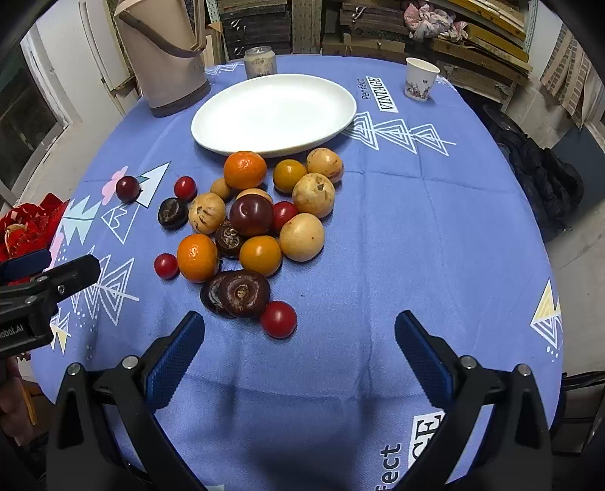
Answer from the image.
Q1. Measured from the camera, what are the coordinates of the paper cup along x right, y down, z forward? Please use m.
A1. (0.240, -0.335, 0.318)

